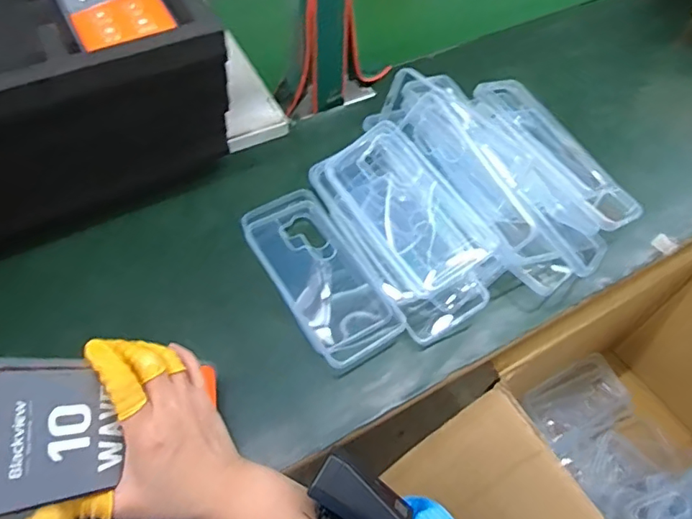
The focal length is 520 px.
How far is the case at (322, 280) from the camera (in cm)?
50.6
